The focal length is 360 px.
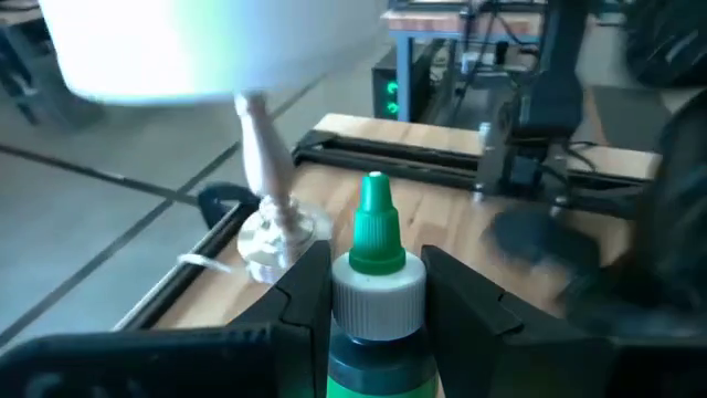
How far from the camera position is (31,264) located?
1697 mm

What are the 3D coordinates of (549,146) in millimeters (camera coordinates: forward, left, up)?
(471, -257, 72)

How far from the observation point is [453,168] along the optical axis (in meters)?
0.619

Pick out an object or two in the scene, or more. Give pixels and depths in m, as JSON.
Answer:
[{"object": "green-capped bottle", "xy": [376, 289], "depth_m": 0.088}]

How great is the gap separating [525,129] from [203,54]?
0.392 m

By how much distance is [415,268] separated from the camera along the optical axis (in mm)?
96

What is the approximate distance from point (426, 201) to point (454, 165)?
112 mm

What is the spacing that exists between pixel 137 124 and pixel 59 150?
1.811ft

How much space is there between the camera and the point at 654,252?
196 millimetres

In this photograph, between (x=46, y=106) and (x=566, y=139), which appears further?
(x=46, y=106)

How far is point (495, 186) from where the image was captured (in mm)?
534

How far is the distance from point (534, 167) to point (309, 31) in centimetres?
39.6

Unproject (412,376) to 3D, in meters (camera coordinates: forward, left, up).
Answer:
(0.093, -0.015, -0.046)

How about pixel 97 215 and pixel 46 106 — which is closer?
pixel 97 215

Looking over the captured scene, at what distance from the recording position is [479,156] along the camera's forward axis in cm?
62.2

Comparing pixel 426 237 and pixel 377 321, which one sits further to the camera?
pixel 426 237

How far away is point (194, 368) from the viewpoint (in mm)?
35

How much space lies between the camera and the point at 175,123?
2.811m
